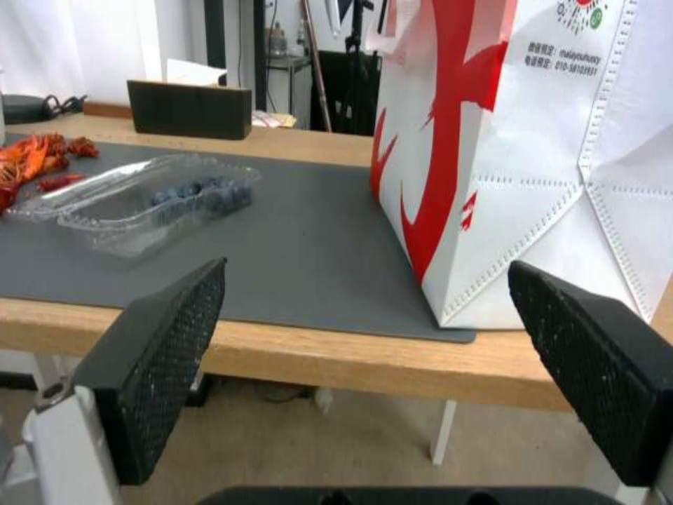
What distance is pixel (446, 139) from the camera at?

Roughly 26.3 cm

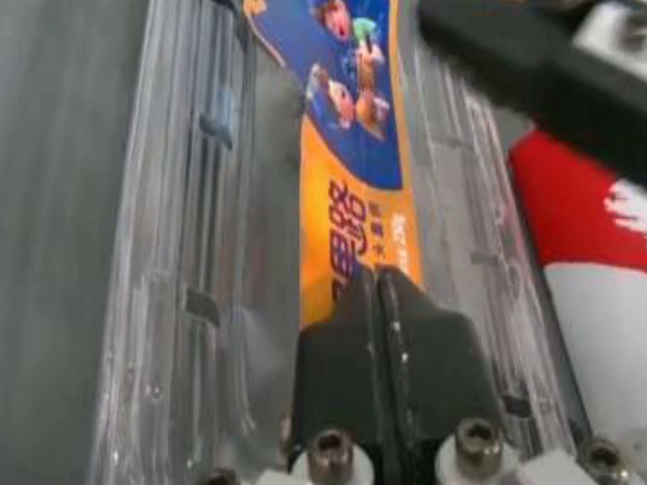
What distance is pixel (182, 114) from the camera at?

Roughly 16.7 cm

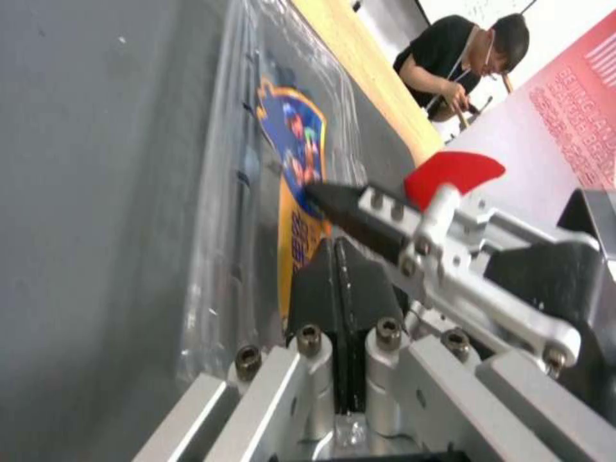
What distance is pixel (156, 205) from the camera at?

Roughly 12.4 cm

